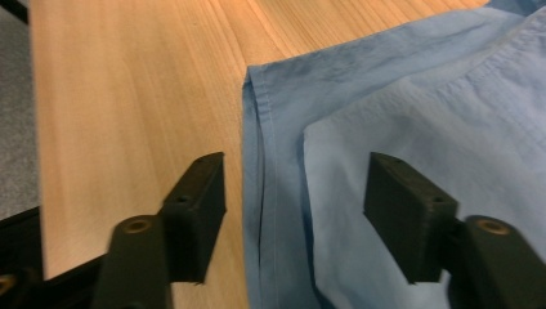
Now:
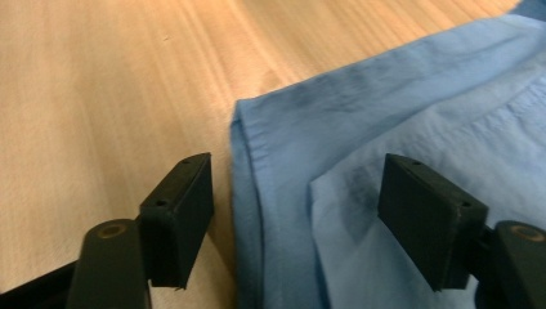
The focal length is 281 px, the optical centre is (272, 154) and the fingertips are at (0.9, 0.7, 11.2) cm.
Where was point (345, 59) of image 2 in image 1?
[339, 41]
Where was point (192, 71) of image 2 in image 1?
[215, 48]
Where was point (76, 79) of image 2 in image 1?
[124, 53]
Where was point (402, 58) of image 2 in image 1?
[384, 40]
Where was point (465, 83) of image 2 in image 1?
[437, 61]
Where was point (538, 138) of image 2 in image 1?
[489, 101]
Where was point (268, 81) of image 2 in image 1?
[275, 58]
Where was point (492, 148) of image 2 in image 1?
[452, 109]
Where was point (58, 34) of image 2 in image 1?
[110, 19]
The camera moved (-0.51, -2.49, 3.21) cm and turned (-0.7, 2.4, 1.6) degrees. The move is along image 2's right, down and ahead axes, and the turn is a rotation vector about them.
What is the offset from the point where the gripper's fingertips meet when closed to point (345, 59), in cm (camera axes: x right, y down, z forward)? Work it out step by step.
Same point in image 1: (339, 41)
Lens distortion: small
With the camera's turn undone = (339, 41) rotated by (0.7, -2.4, -1.6) degrees = (324, 36)
Shift in y = 36 − 59 = -23 px
Pixels from centre = 36 − 154 = -118 px
Depth = (focal length × move down − pixels from centre × move ahead) ÷ shift = (281 × (-2.49) − (-118) × 3.21) ÷ (-23) = (-699.69 − (-378.78)) ÷ (-23) = -320.91 ÷ (-23) = 14.0 cm
Right of the camera = (x − centre x) × depth ÷ focal length = (345 − 272) × 14.0 ÷ 281 = 3.6 cm
Down from the camera = (y − centre y) × depth ÷ focal length = (59 − 154) × 14.0 ÷ 281 = -4.7 cm
Offset = (right, down, depth) − fingertips = (3.6, -4.7, 14.0) − (0.9, 0.7, 11.2) = (2.7, -5.4, 2.8) cm
If I closed now, would that point be between the fingertips? no
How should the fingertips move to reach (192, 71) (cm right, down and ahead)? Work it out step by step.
Same point in image 1: (215, 48)
Lens distortion: small
With the camera's turn undone = (215, 48) rotated by (0.7, -2.4, -1.6) degrees = (199, 45)
Shift in y = 45 − 71 = -26 px
Pixels from centre = 45 − 154 = -109 px
Depth = (focal length × move down − pixels from centre × move ahead) ÷ shift = (281 × (-2.49) − (-109) × 3.21) ÷ (-26) = (-699.69 − (-349.89)) ÷ (-26) = -349.8 ÷ (-26) = 13.5 cm
Right of the camera = (x − centre x) × depth ÷ focal length = (192 − 272) × 13.5 ÷ 281 = -3.8 cm
Down from the camera = (y − centre y) × depth ÷ focal length = (71 − 154) × 13.5 ÷ 281 = -4.0 cm
Offset = (right, down, depth) − fingertips = (-3.8, -4.0, 13.5) − (0.9, 0.7, 11.2) = (-4.7, -4.7, 2.3) cm
If I closed now, would that point be between the fingertips? no
